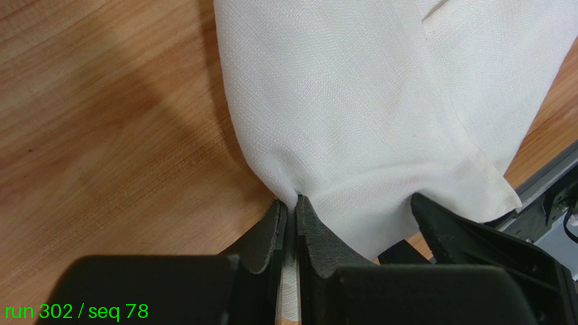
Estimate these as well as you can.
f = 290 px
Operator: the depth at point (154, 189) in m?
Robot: 0.12 m
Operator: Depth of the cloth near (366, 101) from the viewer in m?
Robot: 0.14 m
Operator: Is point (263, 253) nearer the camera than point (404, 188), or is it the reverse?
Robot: point (263, 253)
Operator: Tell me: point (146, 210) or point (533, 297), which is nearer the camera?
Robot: point (146, 210)
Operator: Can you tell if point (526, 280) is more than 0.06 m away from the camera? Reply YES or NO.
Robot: YES
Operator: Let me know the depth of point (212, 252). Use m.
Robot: 0.16 m
